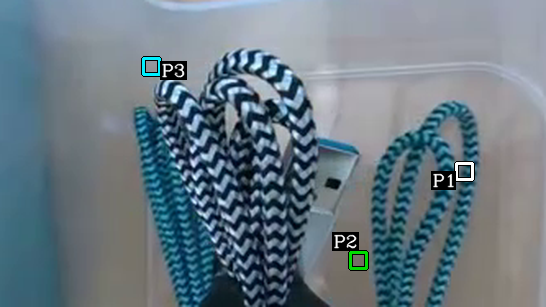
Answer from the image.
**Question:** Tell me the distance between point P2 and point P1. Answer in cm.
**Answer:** 4 centimeters

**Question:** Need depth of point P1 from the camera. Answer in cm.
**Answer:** 15 centimeters

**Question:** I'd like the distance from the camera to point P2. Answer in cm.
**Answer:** 16 centimeters

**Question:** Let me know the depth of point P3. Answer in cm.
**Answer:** 18 centimeters

